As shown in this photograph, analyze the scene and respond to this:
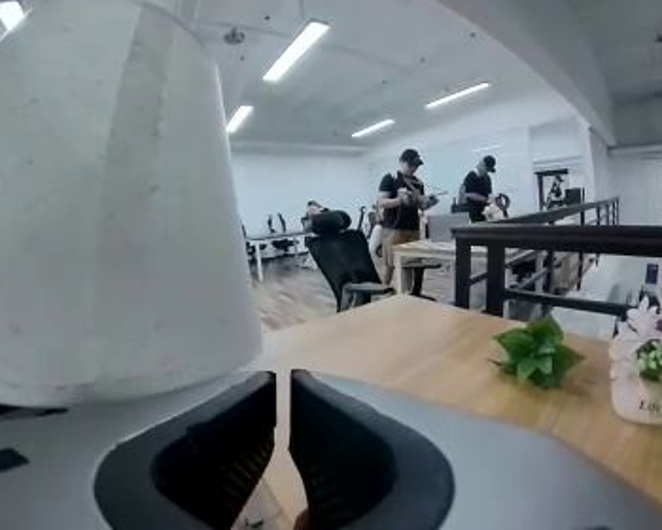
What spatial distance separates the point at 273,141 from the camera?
223.50 inches

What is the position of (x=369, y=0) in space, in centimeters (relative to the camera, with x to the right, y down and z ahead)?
(62.9, -328.3, 277.1)

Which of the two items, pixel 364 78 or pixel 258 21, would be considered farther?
pixel 364 78

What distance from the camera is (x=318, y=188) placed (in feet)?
20.225

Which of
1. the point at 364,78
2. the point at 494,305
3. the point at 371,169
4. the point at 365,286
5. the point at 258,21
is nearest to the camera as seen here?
the point at 494,305

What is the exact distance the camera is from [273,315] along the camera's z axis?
10.621 feet

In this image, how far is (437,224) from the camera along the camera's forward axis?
2585 mm

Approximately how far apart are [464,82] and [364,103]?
221.1 centimetres

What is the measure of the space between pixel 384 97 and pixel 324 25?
4.087m

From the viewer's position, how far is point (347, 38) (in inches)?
139.70

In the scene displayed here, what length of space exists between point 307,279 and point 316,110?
3.852 m

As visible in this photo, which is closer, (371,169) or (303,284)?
(303,284)

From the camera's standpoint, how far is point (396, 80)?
5067 millimetres

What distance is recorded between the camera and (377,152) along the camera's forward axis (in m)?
6.503

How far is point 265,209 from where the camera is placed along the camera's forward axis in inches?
227.47

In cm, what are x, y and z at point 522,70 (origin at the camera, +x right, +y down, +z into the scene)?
(373.7, -342.6, 424.2)

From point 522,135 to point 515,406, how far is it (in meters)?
6.028

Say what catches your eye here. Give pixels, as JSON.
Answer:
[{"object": "shade", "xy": [59, 216]}]
